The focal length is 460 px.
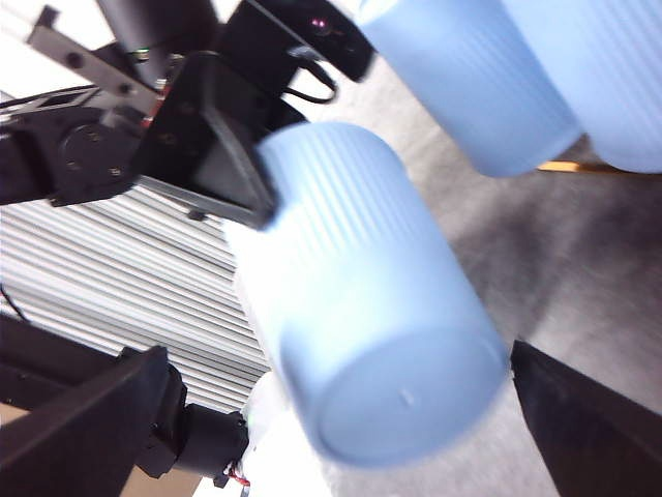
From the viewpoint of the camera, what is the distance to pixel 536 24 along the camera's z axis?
154mm

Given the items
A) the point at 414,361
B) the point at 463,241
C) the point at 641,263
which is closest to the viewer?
the point at 414,361

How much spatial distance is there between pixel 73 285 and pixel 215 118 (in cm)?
110.9

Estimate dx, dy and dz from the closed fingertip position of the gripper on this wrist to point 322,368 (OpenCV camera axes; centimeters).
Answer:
(-0.6, 0.5, 0.9)

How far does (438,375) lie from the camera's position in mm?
134

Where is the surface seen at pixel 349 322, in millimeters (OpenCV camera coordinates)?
(3, 22, 134)

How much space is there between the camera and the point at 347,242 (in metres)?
0.151

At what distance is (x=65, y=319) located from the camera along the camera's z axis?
3.732 feet

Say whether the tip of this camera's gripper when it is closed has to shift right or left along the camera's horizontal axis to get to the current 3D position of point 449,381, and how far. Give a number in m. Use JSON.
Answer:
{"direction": "right", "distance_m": 0.031}

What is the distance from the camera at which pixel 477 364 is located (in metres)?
0.134

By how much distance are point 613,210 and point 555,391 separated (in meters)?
0.170

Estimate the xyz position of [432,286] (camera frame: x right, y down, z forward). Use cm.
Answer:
(2.8, 1.2, 14.1)

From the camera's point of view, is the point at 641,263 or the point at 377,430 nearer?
the point at 377,430

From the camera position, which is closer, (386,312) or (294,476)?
(386,312)

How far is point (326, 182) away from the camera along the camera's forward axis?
166 mm

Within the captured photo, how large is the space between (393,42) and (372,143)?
46 mm

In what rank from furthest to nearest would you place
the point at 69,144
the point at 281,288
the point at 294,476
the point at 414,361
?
the point at 294,476
the point at 69,144
the point at 281,288
the point at 414,361

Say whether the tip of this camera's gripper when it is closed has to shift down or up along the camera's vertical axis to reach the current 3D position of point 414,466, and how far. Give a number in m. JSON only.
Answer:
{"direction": "down", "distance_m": 0.098}

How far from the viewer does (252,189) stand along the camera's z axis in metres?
0.168

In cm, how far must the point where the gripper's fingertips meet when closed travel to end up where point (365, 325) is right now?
1.3

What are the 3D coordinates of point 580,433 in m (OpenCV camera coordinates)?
(0.048, 0.037, 0.092)

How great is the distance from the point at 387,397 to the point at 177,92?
0.134m

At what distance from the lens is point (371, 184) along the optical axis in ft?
0.552

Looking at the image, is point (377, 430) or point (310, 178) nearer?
point (377, 430)

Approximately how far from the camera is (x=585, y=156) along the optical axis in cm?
26.3

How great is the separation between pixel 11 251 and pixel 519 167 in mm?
1150

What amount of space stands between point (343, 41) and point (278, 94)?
0.122ft
